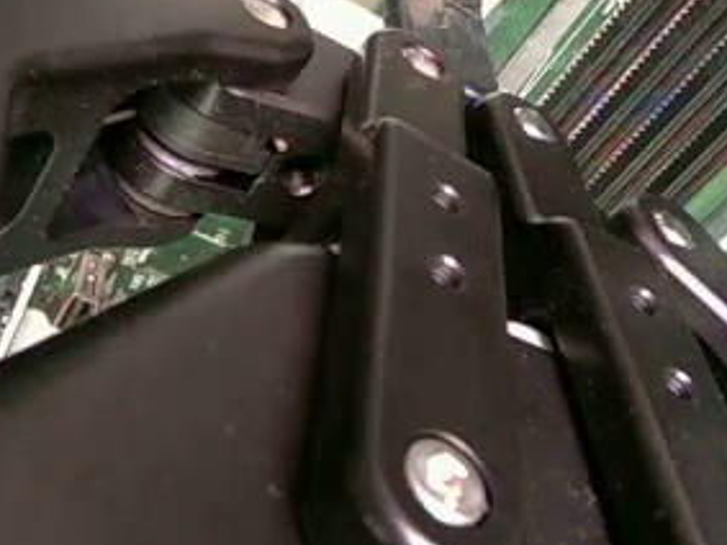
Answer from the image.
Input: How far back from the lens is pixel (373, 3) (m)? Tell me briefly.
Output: The camera is 0.155 metres from pixel (373, 3).
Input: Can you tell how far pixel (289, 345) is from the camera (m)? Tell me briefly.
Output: That's 0.082 metres.
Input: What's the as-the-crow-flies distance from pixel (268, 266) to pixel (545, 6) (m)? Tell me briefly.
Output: The distance is about 0.106 metres.
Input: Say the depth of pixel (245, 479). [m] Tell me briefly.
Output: Close to 0.070 metres.
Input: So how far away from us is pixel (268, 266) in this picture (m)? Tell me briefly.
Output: I'd estimate 0.089 metres.
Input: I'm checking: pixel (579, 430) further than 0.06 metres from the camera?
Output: yep
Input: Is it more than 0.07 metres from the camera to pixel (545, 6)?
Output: yep
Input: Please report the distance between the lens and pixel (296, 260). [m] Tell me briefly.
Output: Looks like 0.091 metres.
